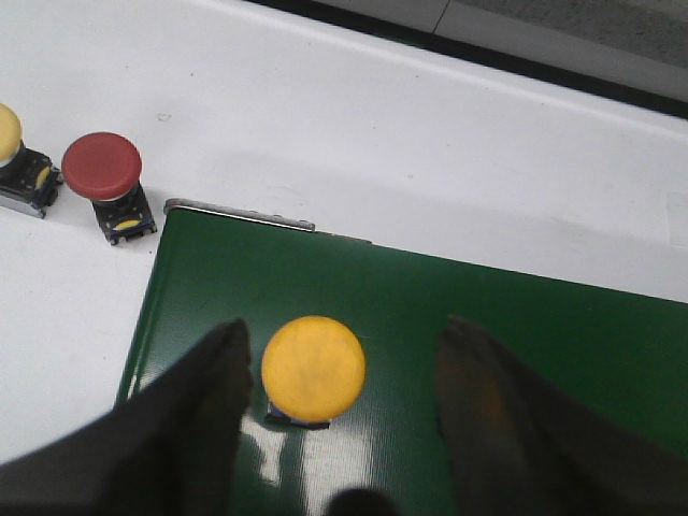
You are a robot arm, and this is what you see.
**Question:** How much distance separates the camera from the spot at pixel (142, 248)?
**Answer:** 335 millimeters

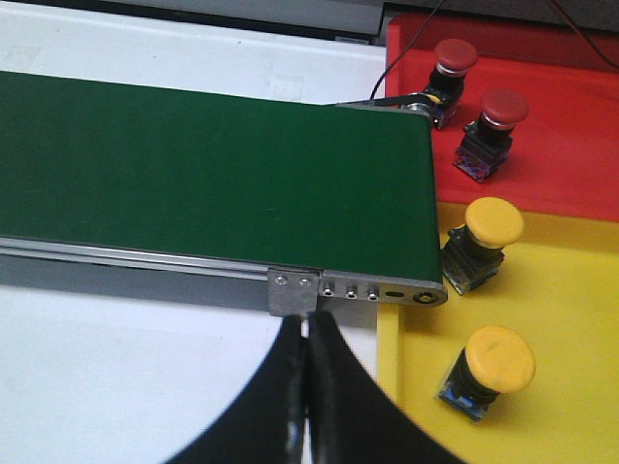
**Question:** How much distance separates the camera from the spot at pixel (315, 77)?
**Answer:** 508 millimeters

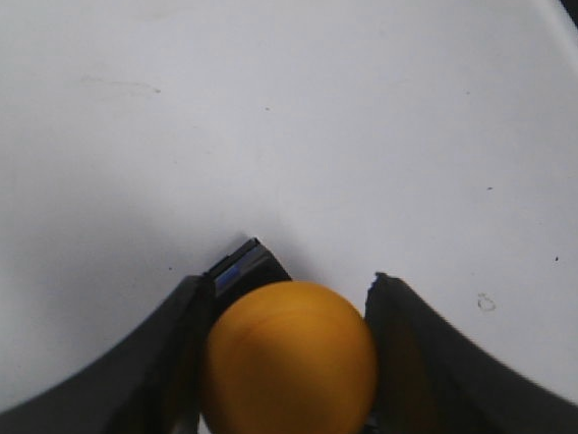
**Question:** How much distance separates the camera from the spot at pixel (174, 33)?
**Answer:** 172 millimeters

